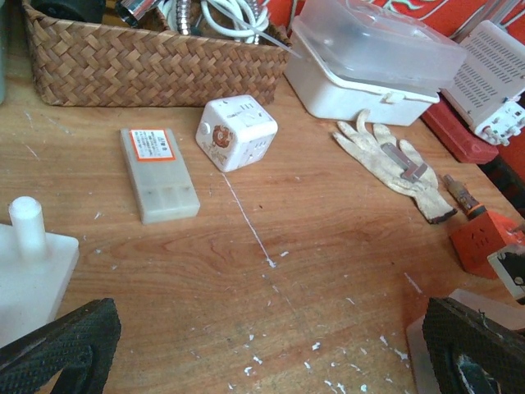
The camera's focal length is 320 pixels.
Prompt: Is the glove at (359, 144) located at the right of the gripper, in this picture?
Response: yes

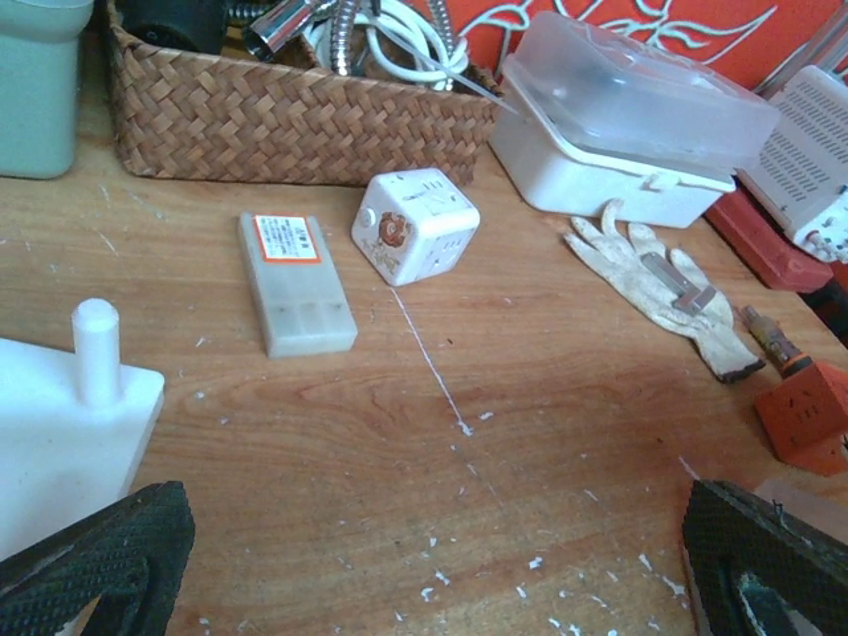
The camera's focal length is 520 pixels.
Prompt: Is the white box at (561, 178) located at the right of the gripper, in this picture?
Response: yes

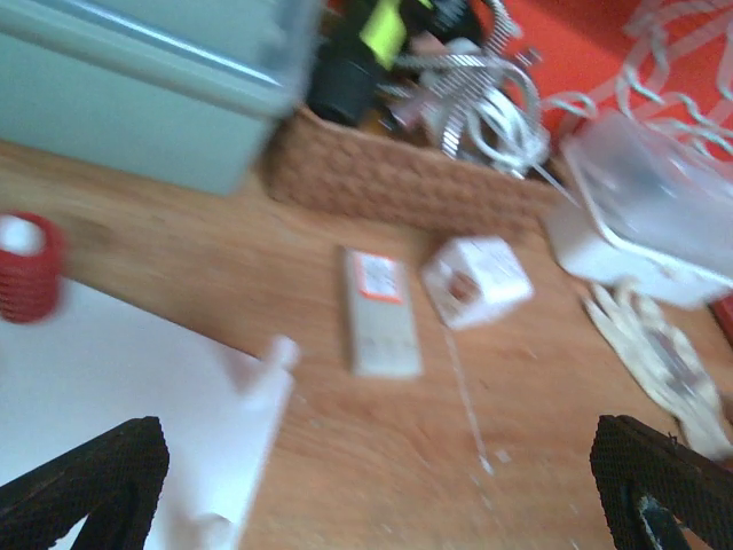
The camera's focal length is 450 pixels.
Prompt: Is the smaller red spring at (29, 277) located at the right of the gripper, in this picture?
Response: no

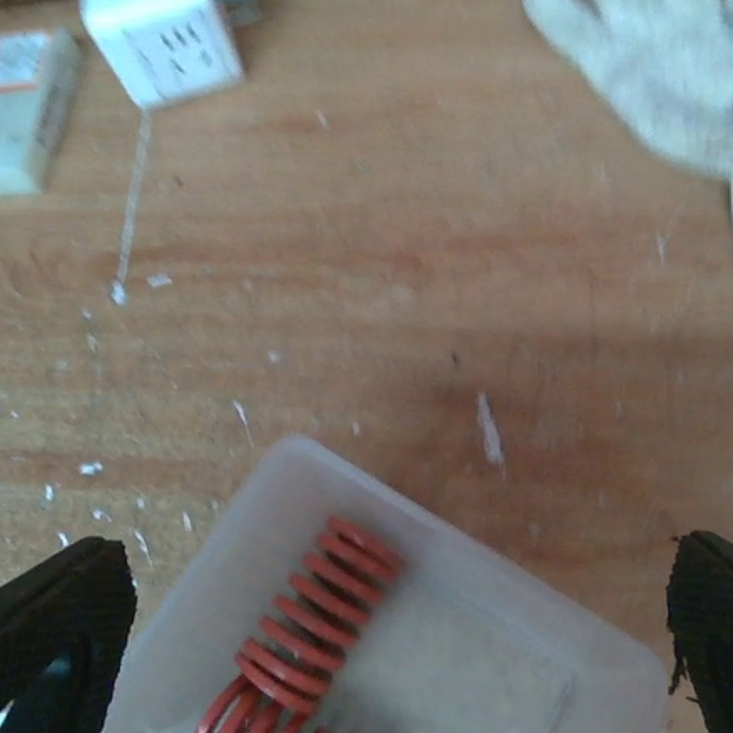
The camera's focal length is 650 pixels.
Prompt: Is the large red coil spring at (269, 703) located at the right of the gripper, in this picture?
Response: no

